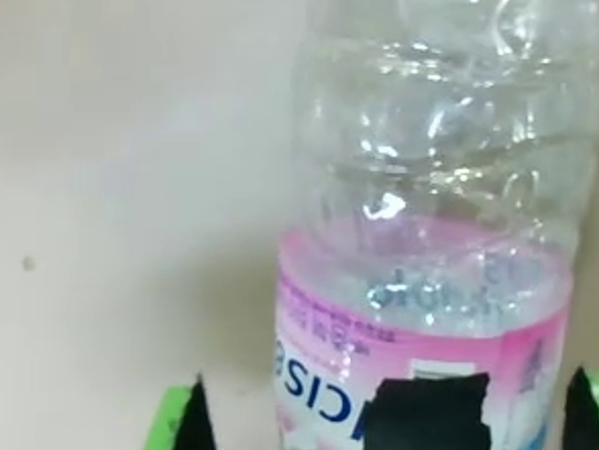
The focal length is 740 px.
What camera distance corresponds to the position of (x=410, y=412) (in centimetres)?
11.8

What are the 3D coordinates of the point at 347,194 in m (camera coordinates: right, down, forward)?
(0.007, -0.005, 0.113)

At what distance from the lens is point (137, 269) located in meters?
0.171

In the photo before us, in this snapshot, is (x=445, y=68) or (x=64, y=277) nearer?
(x=445, y=68)

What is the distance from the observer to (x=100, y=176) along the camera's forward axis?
0.165 m

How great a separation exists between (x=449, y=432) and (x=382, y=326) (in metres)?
0.023

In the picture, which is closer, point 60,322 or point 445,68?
point 445,68

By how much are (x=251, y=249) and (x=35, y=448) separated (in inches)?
3.54

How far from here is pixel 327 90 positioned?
0.115 meters

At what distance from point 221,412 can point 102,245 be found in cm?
5.0

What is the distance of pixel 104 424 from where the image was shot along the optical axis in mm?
187

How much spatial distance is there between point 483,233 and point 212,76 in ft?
0.234

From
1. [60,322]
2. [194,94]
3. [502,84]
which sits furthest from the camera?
[60,322]

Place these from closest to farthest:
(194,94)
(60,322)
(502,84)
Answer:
(502,84)
(194,94)
(60,322)

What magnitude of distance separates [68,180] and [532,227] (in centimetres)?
10.5

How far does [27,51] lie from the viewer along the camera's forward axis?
15.8cm

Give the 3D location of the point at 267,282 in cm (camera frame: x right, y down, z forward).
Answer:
(-0.7, 1.3, 16.8)

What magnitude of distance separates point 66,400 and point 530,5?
0.489ft

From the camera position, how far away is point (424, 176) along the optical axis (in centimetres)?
10.8

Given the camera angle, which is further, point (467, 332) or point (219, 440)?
point (219, 440)

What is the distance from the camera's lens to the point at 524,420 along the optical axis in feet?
0.401

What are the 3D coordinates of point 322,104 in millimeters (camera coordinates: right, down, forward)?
(4, -19, 115)

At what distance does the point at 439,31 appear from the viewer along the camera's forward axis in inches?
4.15
